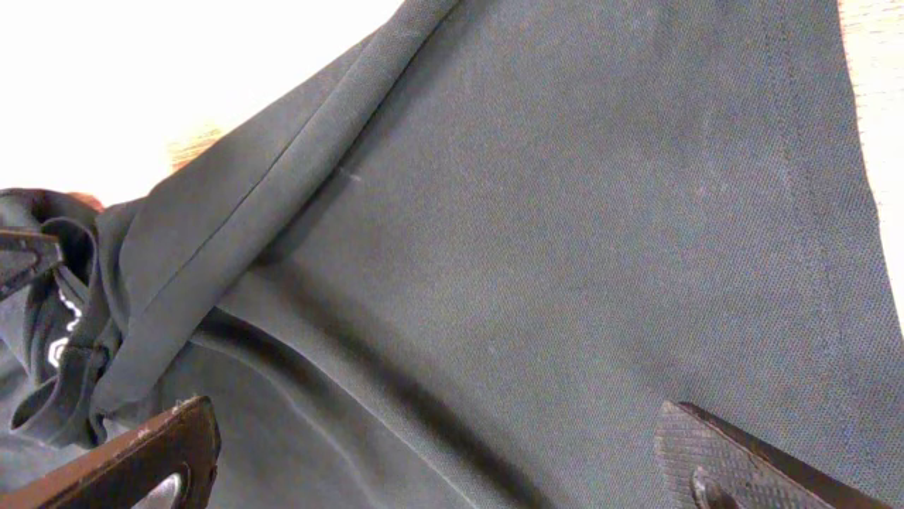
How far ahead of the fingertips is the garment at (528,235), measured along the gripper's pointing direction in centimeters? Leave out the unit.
9.3

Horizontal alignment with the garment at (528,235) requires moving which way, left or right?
right

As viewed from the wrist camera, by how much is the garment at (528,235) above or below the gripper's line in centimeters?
0.4 up

